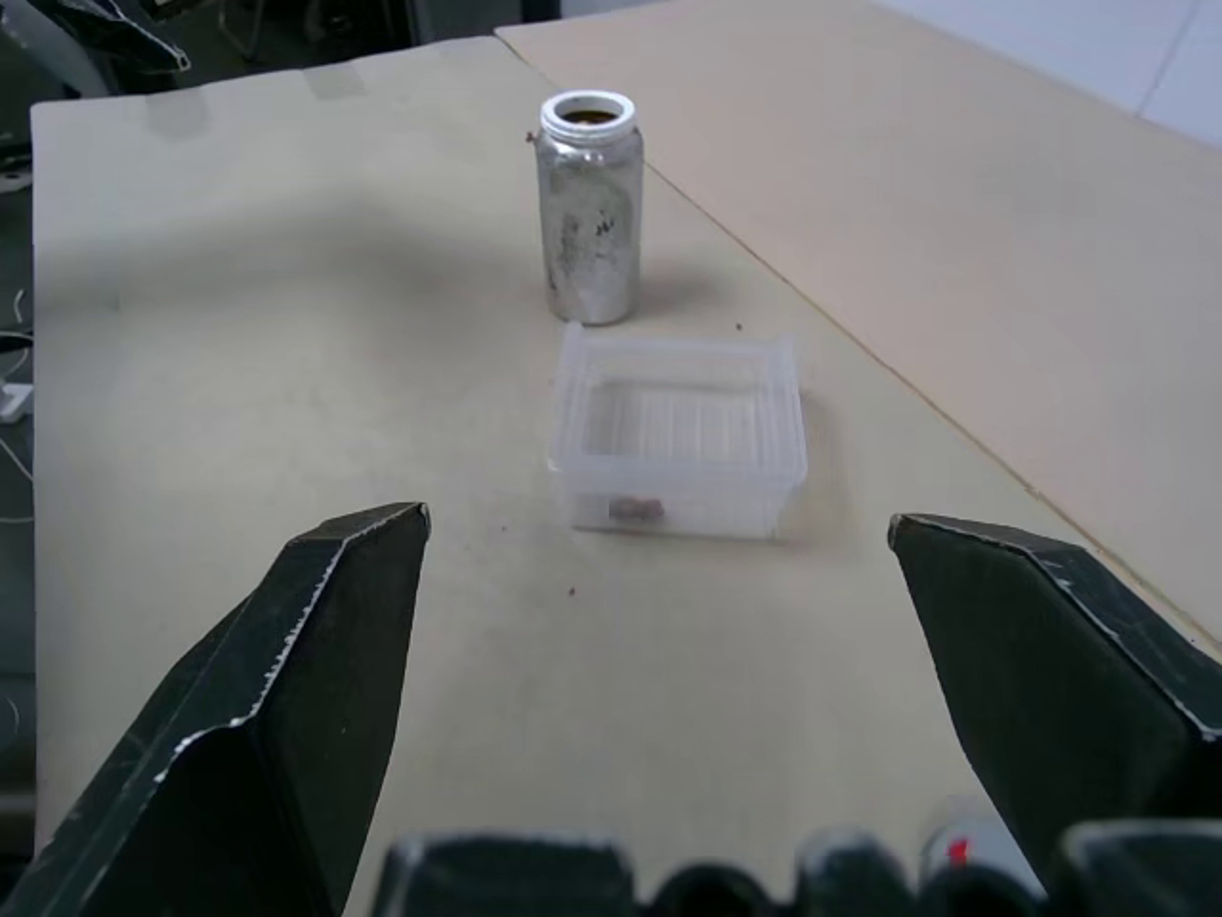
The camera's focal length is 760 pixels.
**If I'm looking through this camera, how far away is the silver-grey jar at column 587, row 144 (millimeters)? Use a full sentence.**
The range from the camera to the silver-grey jar at column 587, row 144 is 331 millimeters.

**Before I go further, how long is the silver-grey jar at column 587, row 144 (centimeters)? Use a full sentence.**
The longest measurement of the silver-grey jar at column 587, row 144 is around 10.8 centimeters.

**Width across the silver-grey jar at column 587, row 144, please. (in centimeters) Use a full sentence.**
The real-world width of the silver-grey jar at column 587, row 144 is close to 4.7 centimeters.

